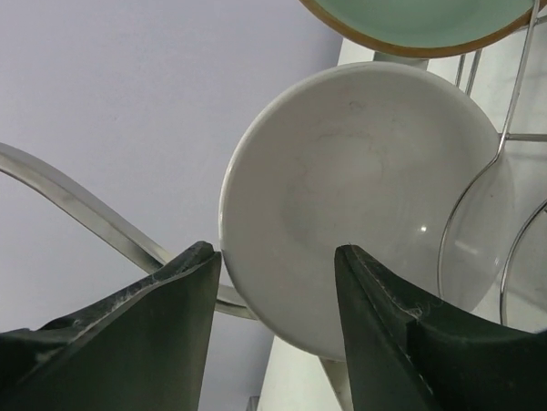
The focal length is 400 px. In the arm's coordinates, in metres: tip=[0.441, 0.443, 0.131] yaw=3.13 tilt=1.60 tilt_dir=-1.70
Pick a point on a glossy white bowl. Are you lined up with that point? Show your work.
Glossy white bowl: pixel (356, 183)
Spot straight below the gripper: (275, 249)
Error right in the picture ≈ 0.019 m
Error up in the picture ≈ 0.026 m
Picture right, in the arm's axes = (cos(yaw), sin(yaw)) = (cos(3.13), sin(3.13)) = (-1.000, 0.012)
Picture up, in the arm's axes = (-sin(yaw), cos(yaw)) = (-0.012, -1.000)
Move = error right × picture right + error up × picture up = 0.019 × (-1.000, 0.012) + 0.026 × (-0.012, -1.000) = (-0.019, -0.026) m
New position = tip + move = (0.441, 0.443) + (-0.019, -0.026) = (0.422, 0.417) m
Distance to move = √((-0.019)² + (-0.026)²) = 0.032 m
Lined up (within 0.02 m)? 0.032 ≥ 0.02, so no
